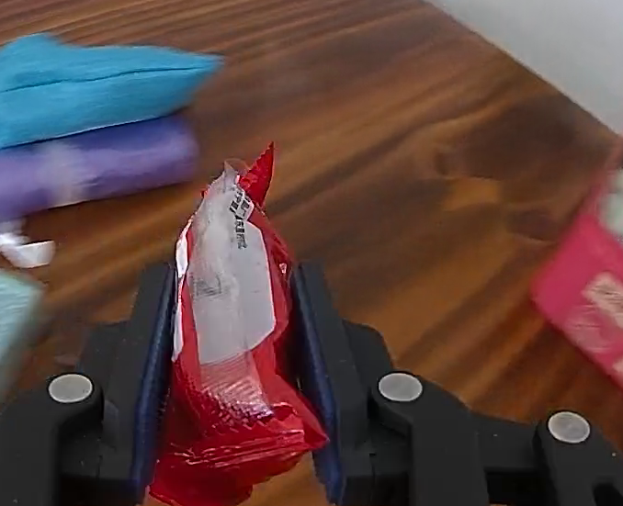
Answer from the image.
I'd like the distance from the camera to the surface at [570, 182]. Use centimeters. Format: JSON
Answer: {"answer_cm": 33.2}
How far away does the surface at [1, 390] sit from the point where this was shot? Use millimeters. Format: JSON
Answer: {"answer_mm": 190}
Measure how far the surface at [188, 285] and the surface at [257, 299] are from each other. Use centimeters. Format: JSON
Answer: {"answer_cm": 1.4}
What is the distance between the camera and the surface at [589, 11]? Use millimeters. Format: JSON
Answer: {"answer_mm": 1099}
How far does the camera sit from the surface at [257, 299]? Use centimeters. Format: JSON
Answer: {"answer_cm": 10.3}
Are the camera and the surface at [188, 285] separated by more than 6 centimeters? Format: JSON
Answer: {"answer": true}
